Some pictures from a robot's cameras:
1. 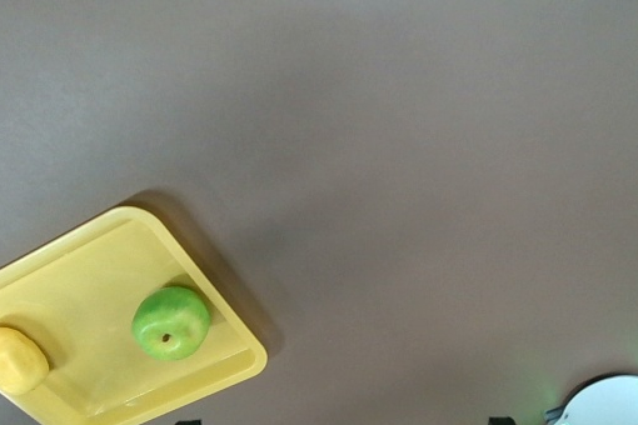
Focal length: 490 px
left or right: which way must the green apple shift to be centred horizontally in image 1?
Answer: right
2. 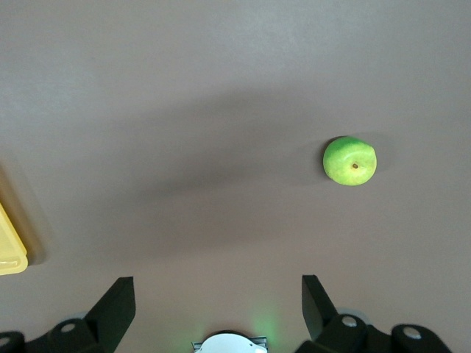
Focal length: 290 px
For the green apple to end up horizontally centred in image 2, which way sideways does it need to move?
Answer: left
